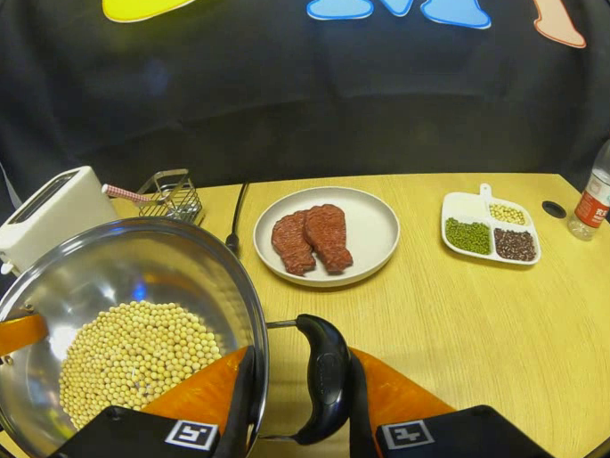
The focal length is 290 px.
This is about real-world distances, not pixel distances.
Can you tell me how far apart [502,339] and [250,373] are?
0.948ft

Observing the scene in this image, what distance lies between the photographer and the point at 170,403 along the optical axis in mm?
79

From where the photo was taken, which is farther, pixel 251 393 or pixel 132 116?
pixel 132 116

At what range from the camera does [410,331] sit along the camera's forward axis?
284mm

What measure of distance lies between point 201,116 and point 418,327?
1.852 feet

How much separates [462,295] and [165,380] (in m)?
0.333

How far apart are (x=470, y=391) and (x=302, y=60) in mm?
602

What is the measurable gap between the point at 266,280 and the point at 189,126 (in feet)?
1.342

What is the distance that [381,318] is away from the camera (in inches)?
12.01

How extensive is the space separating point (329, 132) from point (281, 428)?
54.1 cm

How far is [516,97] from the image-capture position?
0.420 metres

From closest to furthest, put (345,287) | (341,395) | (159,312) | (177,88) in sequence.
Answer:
(341,395)
(159,312)
(345,287)
(177,88)

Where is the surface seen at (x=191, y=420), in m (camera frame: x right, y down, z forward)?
(-0.038, 0.073, 0.070)

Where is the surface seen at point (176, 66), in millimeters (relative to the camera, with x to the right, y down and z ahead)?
(-249, -363, 435)

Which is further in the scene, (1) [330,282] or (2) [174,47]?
(2) [174,47]

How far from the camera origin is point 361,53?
1.373ft

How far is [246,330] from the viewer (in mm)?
160

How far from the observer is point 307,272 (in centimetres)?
37.1

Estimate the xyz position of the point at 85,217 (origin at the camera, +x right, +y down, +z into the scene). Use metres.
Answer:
(-0.355, -0.021, 0.363)

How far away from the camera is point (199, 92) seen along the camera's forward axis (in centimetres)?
48.0

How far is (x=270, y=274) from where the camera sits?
379 millimetres

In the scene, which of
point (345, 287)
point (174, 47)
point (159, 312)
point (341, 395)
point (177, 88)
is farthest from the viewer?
point (177, 88)

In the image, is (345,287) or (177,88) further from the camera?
(177,88)
